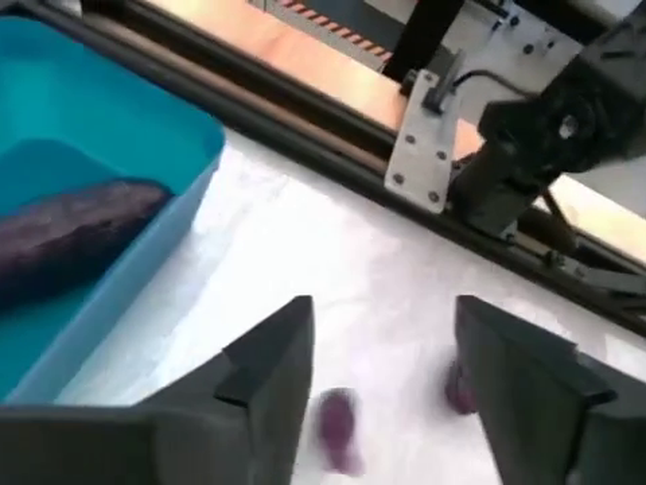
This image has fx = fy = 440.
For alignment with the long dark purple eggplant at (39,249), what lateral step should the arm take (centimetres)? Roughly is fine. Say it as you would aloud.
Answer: Fourteen centimetres left
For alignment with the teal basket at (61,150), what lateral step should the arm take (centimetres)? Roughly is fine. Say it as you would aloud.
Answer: Eighteen centimetres left
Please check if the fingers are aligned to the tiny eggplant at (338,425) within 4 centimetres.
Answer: No
